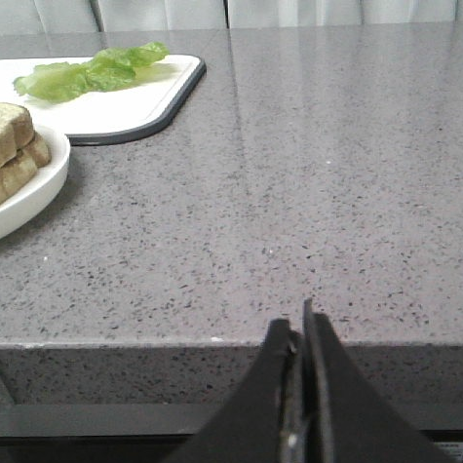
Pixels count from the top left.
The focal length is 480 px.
To tow the lettuce closer to the centre of the photo, which side of it should the rope be tied to, left or right?

right

To look directly at the lettuce, should a person facing the camera head-on turn left or right?

right

